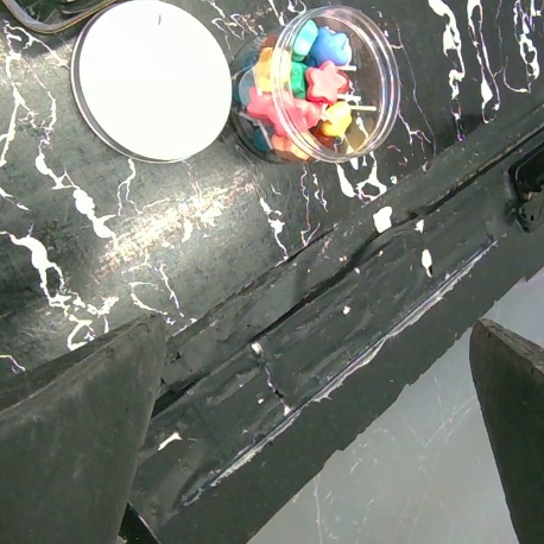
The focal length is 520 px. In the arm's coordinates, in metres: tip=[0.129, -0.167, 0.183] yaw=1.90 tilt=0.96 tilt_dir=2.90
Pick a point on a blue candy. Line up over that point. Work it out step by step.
Blue candy: pixel (330, 50)
Going straight down, the gripper lands at: (130, 267)
Gap right in the image ≈ 0.101 m
Gap up in the image ≈ 0.122 m
Image right, in the arm's axes = (cos(yaw), sin(yaw)) = (cos(1.90), sin(1.90)) = (-0.323, 0.946)
Image up, in the arm's axes = (-sin(yaw), cos(yaw)) = (-0.946, -0.323)
Move = gap right · image right + gap up · image up = 0.101 · (-0.323, 0.946) + 0.122 · (-0.946, -0.323) = (-0.148, 0.056) m
Target = tip + move = (0.129, -0.167) + (-0.148, 0.056) = (-0.019, -0.111) m
Length of the move = √((-0.148)² + 0.056²) = 0.158 m
Lined up before moving (within 0.02 m)? 0.158 ≥ 0.02, so no
